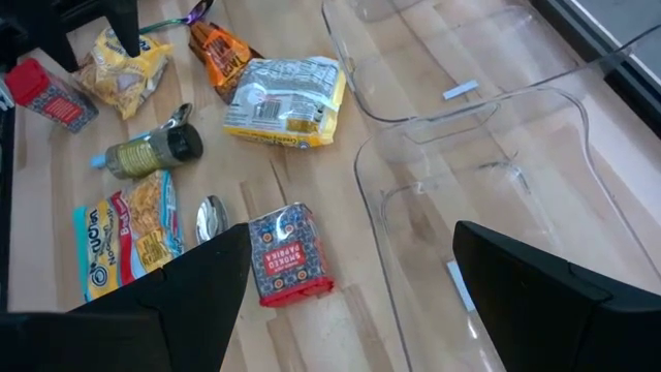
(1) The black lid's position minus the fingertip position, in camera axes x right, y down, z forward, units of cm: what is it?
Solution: [-17.8, -6.8, 28.0]
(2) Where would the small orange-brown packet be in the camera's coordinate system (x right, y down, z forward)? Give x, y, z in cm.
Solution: [-14.7, -18.3, 45.1]
